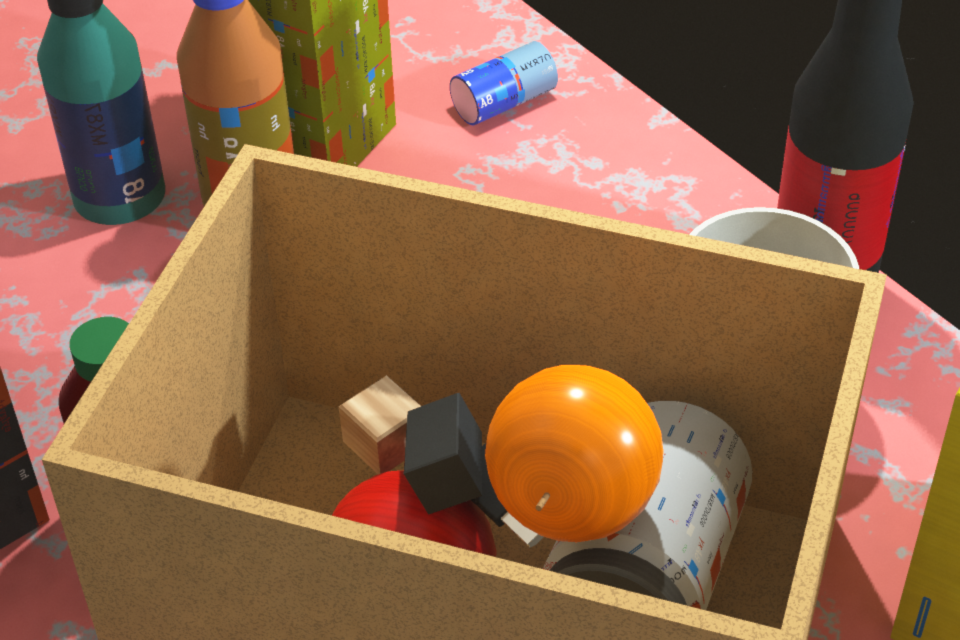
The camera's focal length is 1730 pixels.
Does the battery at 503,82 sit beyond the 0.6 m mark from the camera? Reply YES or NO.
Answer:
YES
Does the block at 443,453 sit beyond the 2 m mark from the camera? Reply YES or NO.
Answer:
NO
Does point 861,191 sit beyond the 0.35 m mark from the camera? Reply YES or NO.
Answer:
YES
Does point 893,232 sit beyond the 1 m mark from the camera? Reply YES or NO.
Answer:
YES
